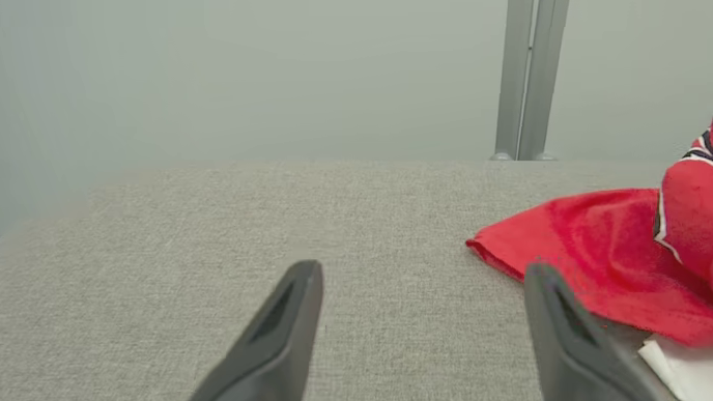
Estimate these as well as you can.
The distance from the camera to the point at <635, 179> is 37.6 centimetres.
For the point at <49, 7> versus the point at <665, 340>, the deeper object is the point at <49, 7>.
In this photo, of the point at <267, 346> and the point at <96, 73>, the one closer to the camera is the point at <267, 346>.
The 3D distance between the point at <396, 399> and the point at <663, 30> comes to 64.4 centimetres.
